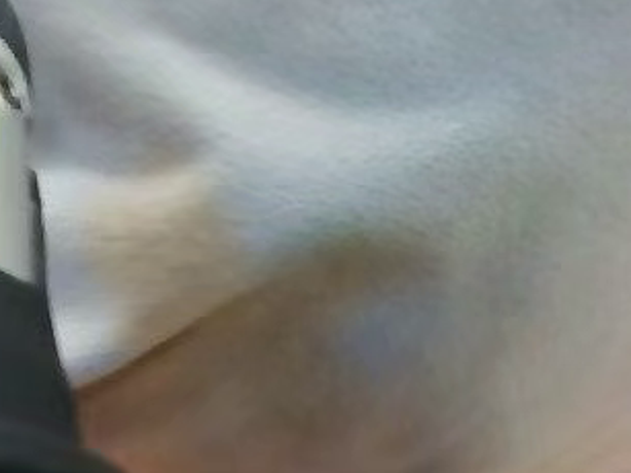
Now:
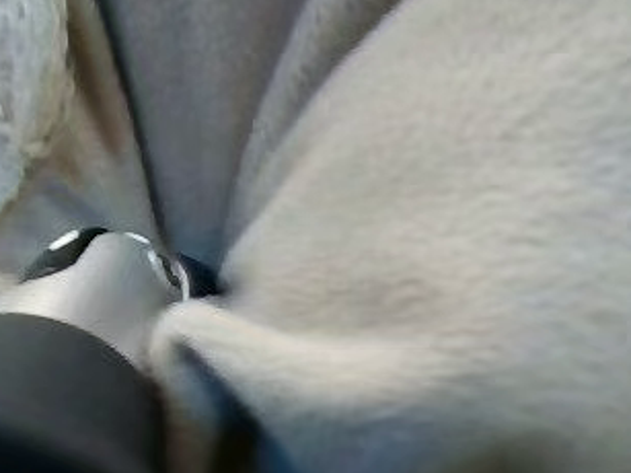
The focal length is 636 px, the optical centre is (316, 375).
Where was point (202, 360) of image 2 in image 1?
moved
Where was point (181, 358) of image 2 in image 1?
moved
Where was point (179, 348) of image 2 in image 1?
moved
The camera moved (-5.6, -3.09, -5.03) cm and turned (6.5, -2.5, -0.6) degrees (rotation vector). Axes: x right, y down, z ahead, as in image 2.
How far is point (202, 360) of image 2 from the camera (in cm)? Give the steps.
In image 1: it moved, so can't triangulate
Depth ≈ 7.0 cm
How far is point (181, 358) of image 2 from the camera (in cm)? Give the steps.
In image 1: it moved, so can't triangulate
Depth ≈ 7.0 cm
